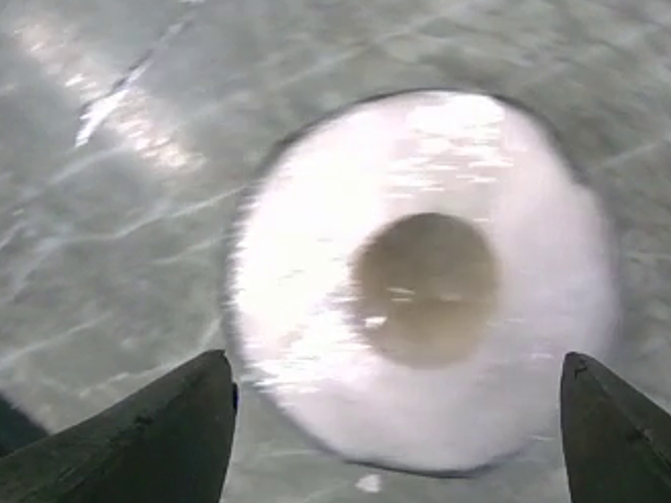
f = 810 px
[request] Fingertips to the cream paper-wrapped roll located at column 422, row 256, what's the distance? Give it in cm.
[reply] approx. 5.0 cm
